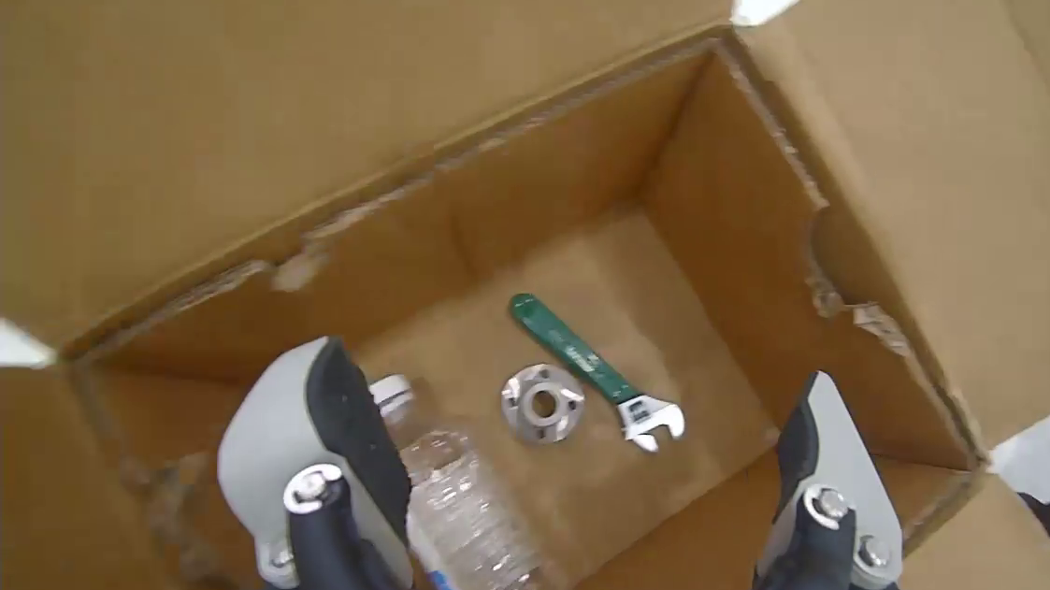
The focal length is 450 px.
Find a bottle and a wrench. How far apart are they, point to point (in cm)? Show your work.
Bottle: at (467, 510), depth ≈ 30.5 cm
Wrench: at (585, 371), depth ≈ 32.2 cm
Difference in the image plane ≈ 12.4 cm
Depth difference = 32.2 - 30.5 = 1.7 cm
Distance = √(difference in the image plane² + depth difference²) = √(12.4² + 1.7²) = 12.5 cm
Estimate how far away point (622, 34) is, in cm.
17.2
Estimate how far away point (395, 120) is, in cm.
15.3
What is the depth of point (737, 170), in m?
0.230
